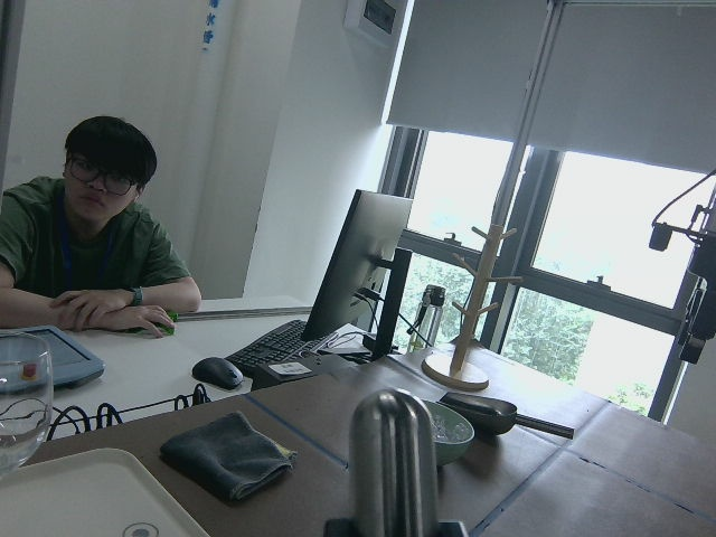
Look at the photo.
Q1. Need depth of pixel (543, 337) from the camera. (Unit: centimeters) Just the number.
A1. 278.9

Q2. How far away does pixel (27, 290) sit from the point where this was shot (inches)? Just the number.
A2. 49.0

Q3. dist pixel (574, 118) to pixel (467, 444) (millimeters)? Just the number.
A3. 2117

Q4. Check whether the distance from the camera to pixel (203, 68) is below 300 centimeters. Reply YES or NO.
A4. YES

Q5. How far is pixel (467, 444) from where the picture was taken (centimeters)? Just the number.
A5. 72.3

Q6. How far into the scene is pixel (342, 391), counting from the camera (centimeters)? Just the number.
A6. 92.3

